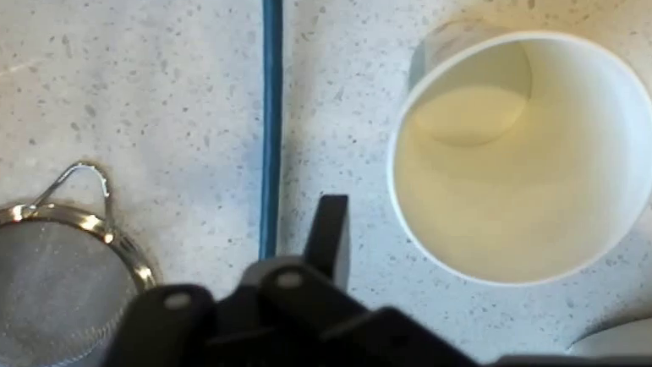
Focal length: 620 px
Query: The surface at column 72, row 34 and the surface at column 528, row 241: which is further from the camera? Use a full sentence.
Result: Of the surface at column 72, row 34 and the surface at column 528, row 241, the more distant from the viewpoint is the surface at column 72, row 34.
Query: Estimate the distance from the camera to the surface at column 624, row 0. Measure in inches. Use a full sentence.
Result: The image puts the surface at column 624, row 0 at a depth of 10.8 inches.
Query: How far is the surface at column 51, row 214 located from the surface at column 146, row 260? Measure in inches. Use a full sentence.
Result: The direct distance between the surface at column 51, row 214 and the surface at column 146, row 260 works out to 1.9 inches.
Query: If I'm looking through this camera, how far away is the surface at column 146, row 260? Measure in inches. Use a full sentence.
Result: The image puts the surface at column 146, row 260 at a depth of 13.1 inches.
Query: Please give distance of the surface at column 528, row 241 from the surface at column 624, row 0. Measure in inches. Use a full sentence.
Result: As the crow flies, the surface at column 528, row 241 to the surface at column 624, row 0 is 5.4 inches.
